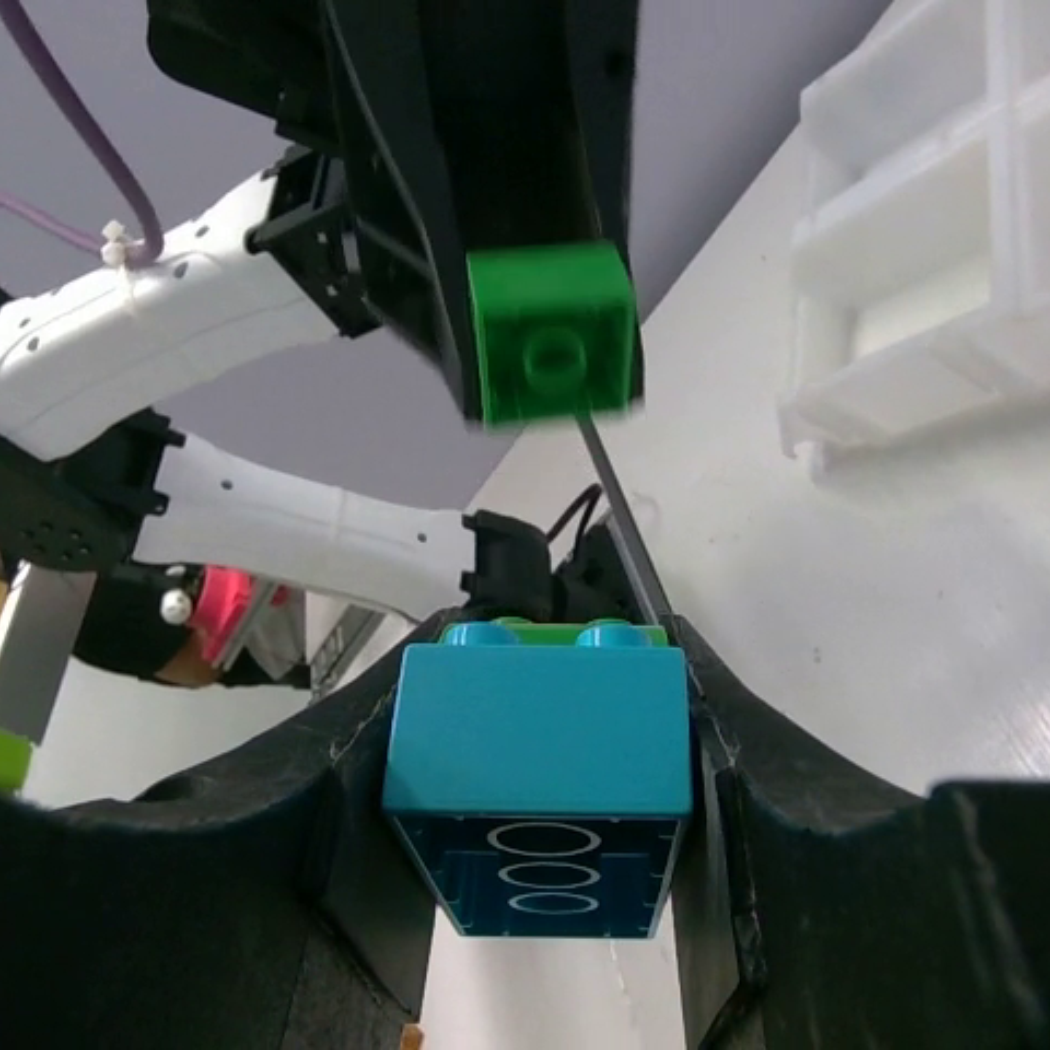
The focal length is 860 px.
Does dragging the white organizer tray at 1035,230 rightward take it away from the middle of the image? yes
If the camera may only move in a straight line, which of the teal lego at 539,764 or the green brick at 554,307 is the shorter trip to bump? the teal lego
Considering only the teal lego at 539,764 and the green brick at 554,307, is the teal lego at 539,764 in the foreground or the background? the foreground
